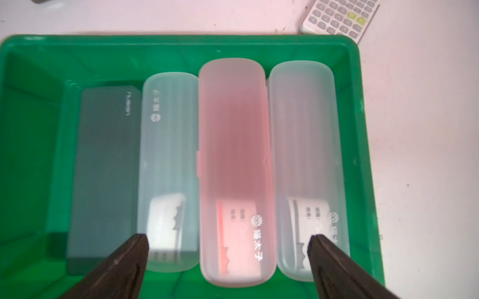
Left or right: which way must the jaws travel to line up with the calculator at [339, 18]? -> Right.
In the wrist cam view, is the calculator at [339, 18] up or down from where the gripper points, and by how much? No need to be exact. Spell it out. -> Fourteen centimetres up.
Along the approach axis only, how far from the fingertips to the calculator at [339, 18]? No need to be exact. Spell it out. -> Twenty-three centimetres.
